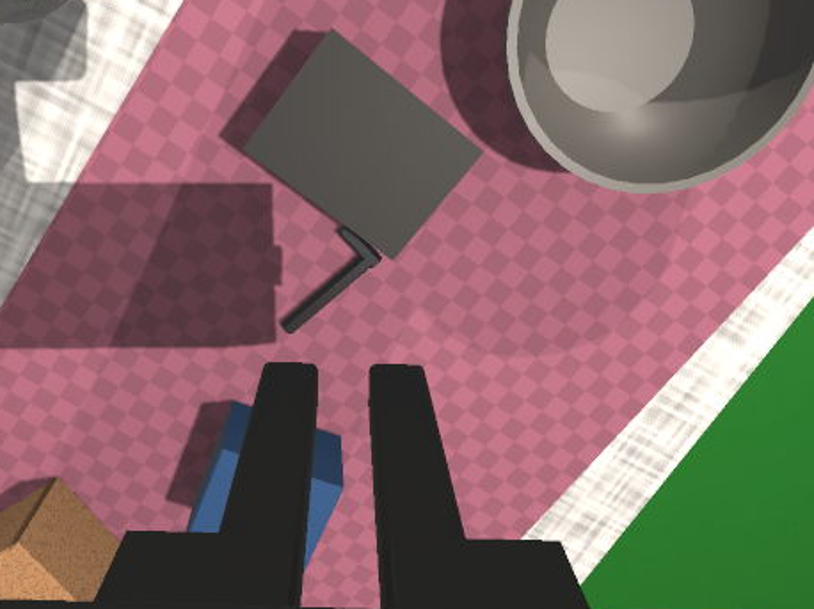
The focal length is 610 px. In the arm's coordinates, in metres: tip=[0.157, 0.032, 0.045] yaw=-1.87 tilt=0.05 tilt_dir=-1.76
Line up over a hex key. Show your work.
Hex key: pixel (338, 281)
Where the gripper would land: (332, 257)
Offset right in the image ≈ 0.002 m
Offset up in the image ≈ -0.008 m
Image right, in the arm's axes = (cos(yaw), sin(yaw)) = (cos(-1.87), sin(-1.87)) = (-0.295, -0.956)
Image up, in the arm's axes = (-sin(yaw), cos(yaw)) = (0.956, -0.295)
Move = offset right * image right + offset up * image up = 0.002 * (-0.295, -0.956) + (-0.008) * (0.956, -0.295) = (-0.008, 0.000) m
Goal = tip + move = (0.157, 0.032) + (-0.008, 0.000) = (0.149, 0.032) m
Distance to move = sqrt((-0.008)^2 + 0.000^2) = 0.008 m
Already lined up (within 0.02 m)? 0.008 < 0.02, so yes
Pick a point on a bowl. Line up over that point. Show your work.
Bowl: pixel (670, 18)
Where the gripper would land: (332, 257)
Offset right in the image ≈ 0.114 m
Offset up in the image ≈ 0.085 m
Image right, in the arm's axes = (cos(yaw), sin(yaw)) = (cos(-1.87), sin(-1.87)) = (-0.295, -0.956)
Image up, in the arm's axes = (-sin(yaw), cos(yaw)) = (0.956, -0.295)
Move = offset right * image right + offset up * image up = 0.114 * (-0.295, -0.956) + 0.085 * (0.956, -0.295) = (0.048, -0.134) m
Goal = tip + move = (0.157, 0.032) + (0.048, -0.134) = (0.205, -0.102) m
Distance to move = sqrt(0.048^2 + (-0.134)^2) = 0.142 m
Already lined up (within 0.02 m)? 0.142 >= 0.02, so no
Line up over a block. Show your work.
Block: pixel (361, 146)
Where the gripper would land: (332, 257)
Offset right in the image ≈ 0.008 m
Offset up in the image ≈ 0.046 m
Image right, in the arm's axes = (cos(yaw), sin(yaw)) = (cos(-1.87), sin(-1.87)) = (-0.295, -0.956)
Image up, in the arm's axes = (-sin(yaw), cos(yaw)) = (0.956, -0.295)
Move = offset right * image right + offset up * image up = 0.008 * (-0.295, -0.956) + 0.046 * (0.956, -0.295) = (0.042, -0.021) m
Goal = tip + move = (0.157, 0.032) + (0.042, -0.021) = (0.199, 0.011) m
Distance to move = sqrt(0.042^2 + (-0.021)^2) = 0.047 m
Already lined up (within 0.02 m)? 0.047 >= 0.02, so no
